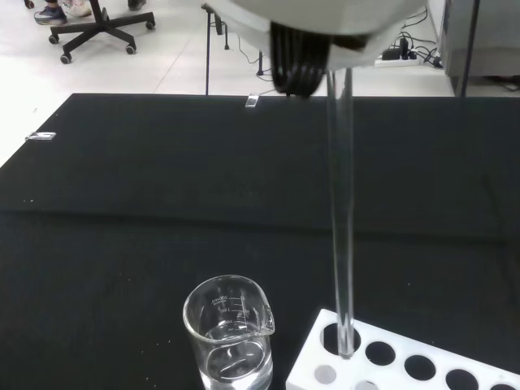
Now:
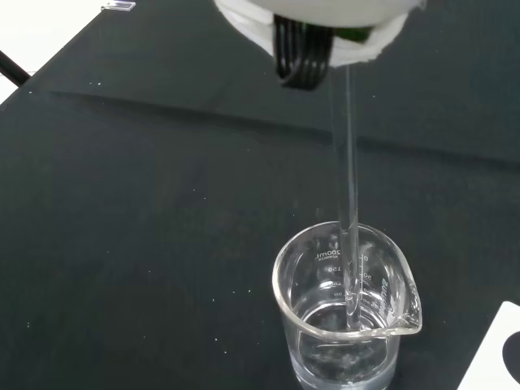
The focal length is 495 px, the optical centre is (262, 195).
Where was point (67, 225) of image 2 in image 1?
[18, 314]
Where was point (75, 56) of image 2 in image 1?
[7, 180]
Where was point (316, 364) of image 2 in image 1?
[216, 369]
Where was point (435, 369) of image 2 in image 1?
hidden
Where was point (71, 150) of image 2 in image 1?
[14, 256]
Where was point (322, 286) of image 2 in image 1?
[220, 324]
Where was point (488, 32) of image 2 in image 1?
[324, 141]
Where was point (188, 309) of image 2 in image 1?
[125, 361]
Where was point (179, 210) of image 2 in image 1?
[109, 291]
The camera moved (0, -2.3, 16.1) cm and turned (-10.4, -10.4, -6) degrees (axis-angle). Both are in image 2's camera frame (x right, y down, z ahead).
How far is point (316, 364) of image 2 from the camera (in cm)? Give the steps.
Same point in image 1: (216, 369)
Lens distortion: small
With the camera's turn undone = (216, 369) rotated by (10.4, 10.4, 6) degrees = (294, 272)
Shift in y = 272 - 364 = -92 px
Pixels from centre = 272 - 195 = 77 px
Depth = (focal length · move down - pixels from centre · move ahead) / shift = (495 · (-2.3) - 77 · 16.1) / (-92) = (-1138.5 - 1239.7) / (-92) = -2378.2 / (-92) = 25.8 cm
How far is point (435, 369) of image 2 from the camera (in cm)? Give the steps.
Same point in image 1: hidden, so can't triangulate
Depth ≈ 30.2 cm
